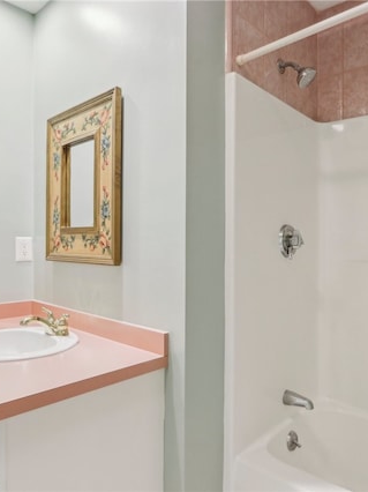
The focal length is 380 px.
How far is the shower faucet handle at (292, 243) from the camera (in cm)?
163.2
